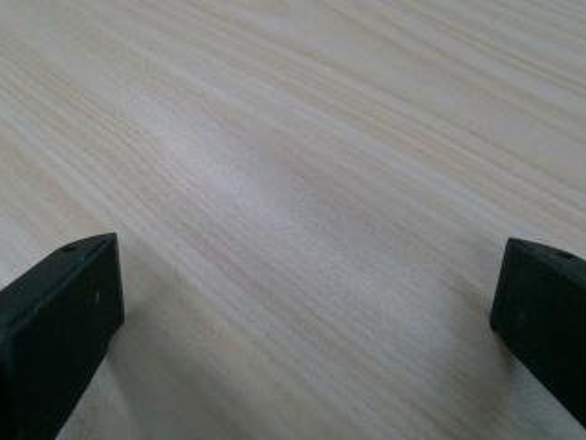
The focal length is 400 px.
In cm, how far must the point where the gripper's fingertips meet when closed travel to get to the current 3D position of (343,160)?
3.1

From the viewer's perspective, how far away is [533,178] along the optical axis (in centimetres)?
12.2

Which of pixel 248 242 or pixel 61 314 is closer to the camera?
pixel 61 314

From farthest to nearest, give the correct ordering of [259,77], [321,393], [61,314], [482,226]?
[259,77]
[482,226]
[321,393]
[61,314]

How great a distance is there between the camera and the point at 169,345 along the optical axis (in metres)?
0.094

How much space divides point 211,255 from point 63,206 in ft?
0.152

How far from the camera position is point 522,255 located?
81 millimetres

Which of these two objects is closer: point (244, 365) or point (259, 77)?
point (244, 365)

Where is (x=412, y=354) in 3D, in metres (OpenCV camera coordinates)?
(0.028, 0.032, 0.097)

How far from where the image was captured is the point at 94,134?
0.122 meters

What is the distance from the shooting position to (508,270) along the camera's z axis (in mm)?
86

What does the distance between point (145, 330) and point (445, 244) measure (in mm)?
82

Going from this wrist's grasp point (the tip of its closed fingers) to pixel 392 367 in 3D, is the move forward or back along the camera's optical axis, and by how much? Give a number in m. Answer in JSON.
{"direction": "back", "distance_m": 0.017}

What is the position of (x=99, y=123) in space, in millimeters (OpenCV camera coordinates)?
(-62, -31, 124)

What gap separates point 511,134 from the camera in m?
0.130

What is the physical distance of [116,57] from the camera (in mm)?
137

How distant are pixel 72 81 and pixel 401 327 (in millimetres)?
130

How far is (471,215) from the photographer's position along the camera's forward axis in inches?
4.54

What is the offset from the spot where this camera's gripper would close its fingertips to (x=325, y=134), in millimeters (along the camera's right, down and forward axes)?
(9, -35, 13)

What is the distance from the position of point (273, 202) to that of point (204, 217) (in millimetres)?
20

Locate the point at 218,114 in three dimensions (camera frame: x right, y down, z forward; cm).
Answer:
(-2.4, -3.4, 12.8)

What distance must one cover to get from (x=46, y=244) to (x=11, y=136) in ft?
0.140

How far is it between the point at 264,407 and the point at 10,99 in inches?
4.99

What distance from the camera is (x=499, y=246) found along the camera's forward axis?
0.111 meters

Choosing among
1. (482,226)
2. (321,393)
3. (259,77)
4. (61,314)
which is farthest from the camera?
(259,77)

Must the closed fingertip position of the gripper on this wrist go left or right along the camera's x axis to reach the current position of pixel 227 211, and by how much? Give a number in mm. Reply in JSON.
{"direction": "left", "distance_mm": 20}
